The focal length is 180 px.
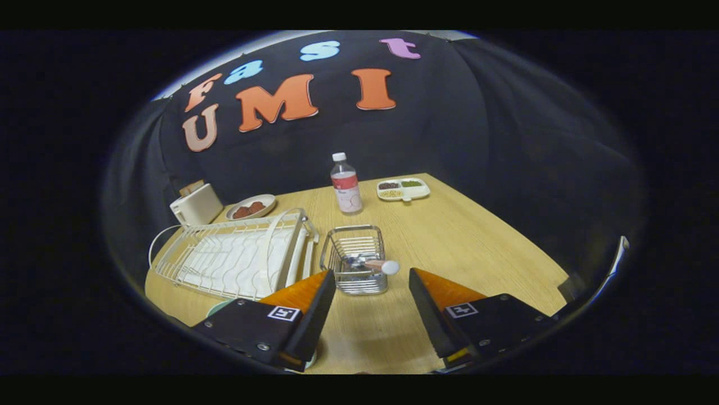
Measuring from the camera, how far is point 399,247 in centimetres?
30.6

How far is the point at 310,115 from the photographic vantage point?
53.7 centimetres

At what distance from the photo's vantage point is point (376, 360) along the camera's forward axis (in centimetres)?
14.0

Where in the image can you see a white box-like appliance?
(196, 205)

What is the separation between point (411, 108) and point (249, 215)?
0.705 meters

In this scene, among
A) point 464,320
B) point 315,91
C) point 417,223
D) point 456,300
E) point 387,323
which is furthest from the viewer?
point 315,91

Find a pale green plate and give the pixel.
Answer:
(217,307)

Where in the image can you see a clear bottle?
[346,186]

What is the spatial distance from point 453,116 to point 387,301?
2.459ft

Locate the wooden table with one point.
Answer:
(449, 248)

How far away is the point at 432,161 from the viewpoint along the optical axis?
65.3 cm

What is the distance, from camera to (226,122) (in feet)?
1.591

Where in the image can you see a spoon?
(382,265)

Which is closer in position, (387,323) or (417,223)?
(387,323)

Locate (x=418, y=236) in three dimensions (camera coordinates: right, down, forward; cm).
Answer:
(11.9, 3.8, 31.9)

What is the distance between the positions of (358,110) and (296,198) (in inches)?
15.50

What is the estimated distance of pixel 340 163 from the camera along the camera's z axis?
0.368 m

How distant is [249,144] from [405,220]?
63.8 centimetres

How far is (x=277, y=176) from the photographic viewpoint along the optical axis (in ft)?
2.031

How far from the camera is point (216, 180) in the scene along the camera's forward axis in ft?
1.919

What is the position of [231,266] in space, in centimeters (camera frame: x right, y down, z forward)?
(-26.6, 10.6, 28.3)

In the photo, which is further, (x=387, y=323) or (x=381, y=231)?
(x=381, y=231)

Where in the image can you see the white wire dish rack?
[236,256]
